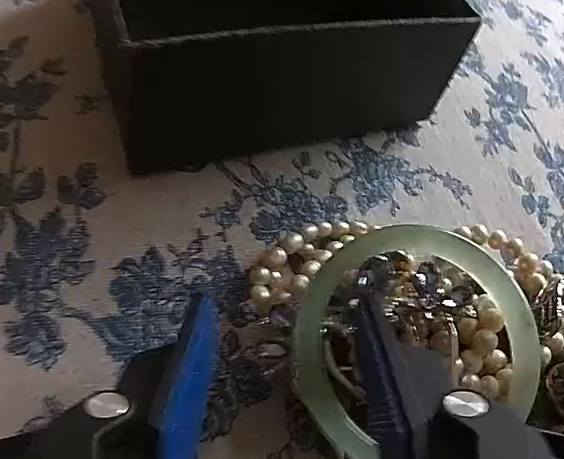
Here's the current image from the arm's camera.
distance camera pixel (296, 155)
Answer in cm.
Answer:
19.0 cm
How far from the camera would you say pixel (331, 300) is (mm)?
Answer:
137 mm
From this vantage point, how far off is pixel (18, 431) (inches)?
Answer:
4.7 in
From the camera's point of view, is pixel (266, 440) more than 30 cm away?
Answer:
no
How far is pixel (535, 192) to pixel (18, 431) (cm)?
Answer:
21.5 cm
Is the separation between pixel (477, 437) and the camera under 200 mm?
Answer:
yes
